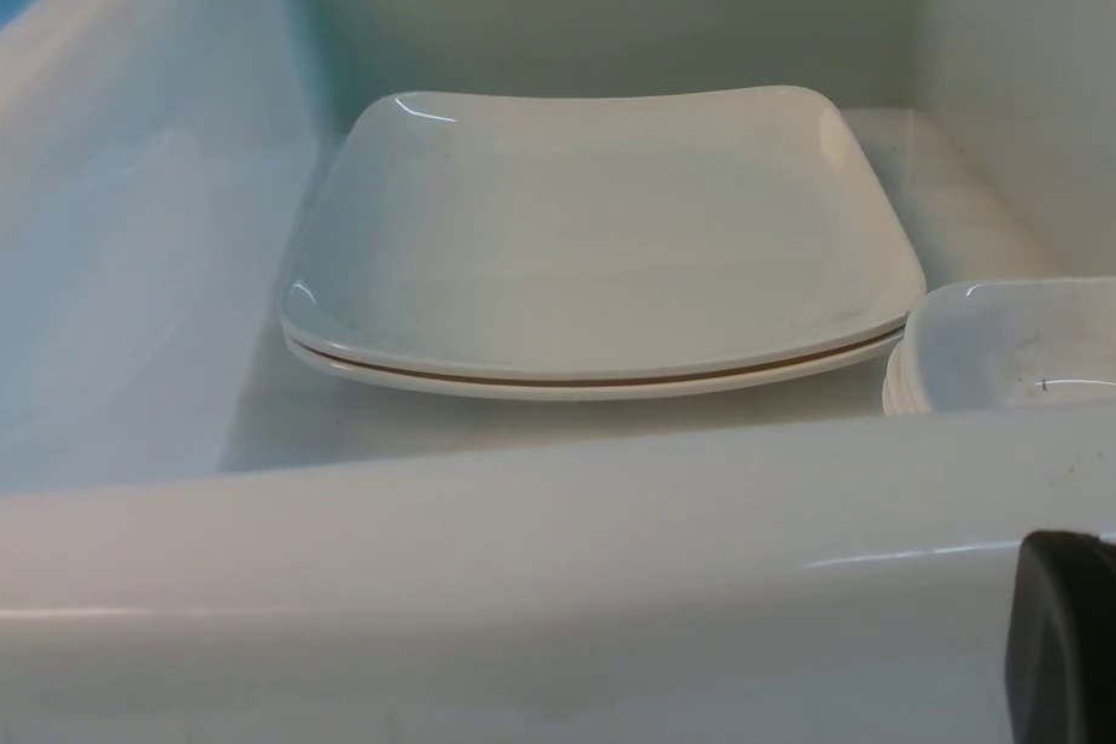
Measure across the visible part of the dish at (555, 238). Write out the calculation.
True size ≈ 24.2 cm
Opposite edges: (297, 241), (901, 231)
Size in the image = √((901 − 297)² + (241 − 231)²) = 604 px
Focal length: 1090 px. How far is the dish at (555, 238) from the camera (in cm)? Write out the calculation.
Distance from the camera = focal length × true size / size in the image = 1090 × 24.2 / 604 = 43.7 cm
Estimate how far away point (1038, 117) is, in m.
0.483
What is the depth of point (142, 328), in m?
0.313
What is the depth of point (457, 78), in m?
0.582
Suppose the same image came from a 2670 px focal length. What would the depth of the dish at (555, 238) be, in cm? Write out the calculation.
Distance from the camera = focal length × true size / size in the image = 2670 × 24.2 / 604 = 107.0 cm
